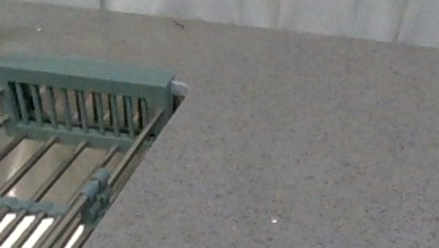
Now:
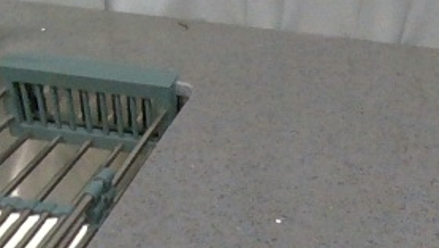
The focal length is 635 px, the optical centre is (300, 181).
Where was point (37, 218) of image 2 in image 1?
[33, 218]
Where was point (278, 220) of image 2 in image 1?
[273, 219]
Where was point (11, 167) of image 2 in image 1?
[8, 167]
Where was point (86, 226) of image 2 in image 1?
[82, 226]
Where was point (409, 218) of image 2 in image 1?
[405, 217]
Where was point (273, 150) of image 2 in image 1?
[269, 149]
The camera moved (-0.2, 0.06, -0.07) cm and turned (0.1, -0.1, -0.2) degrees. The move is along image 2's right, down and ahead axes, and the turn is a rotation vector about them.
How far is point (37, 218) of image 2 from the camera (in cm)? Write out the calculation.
Same point in image 1: (33, 218)
Lens distortion: small
Corrected for the turn = (33, 218) rotated by (-0.1, 0.1, 0.2) degrees = (34, 218)
Shift in x = 34 − 37 = -3 px, too small to triangulate
Estimated depth ≈ 55.1 cm
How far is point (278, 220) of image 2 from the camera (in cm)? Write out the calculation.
Same point in image 1: (273, 219)
Lens distortion: small
Corrected for the turn = (273, 219) rotated by (-0.1, 0.1, 0.2) degrees = (274, 220)
Shift in x = 274 − 278 = -4 px, too small to triangulate
Estimated depth ≈ 45.4 cm
